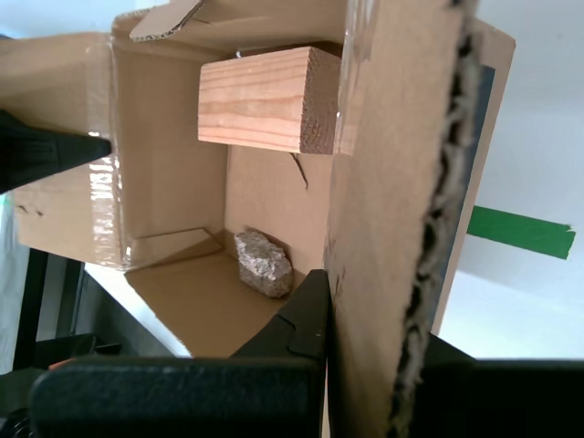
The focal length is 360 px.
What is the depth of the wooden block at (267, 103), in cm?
21.8
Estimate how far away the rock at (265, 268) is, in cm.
30.3
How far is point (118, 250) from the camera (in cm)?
29.5
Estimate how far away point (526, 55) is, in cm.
16.1
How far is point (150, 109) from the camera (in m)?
0.28
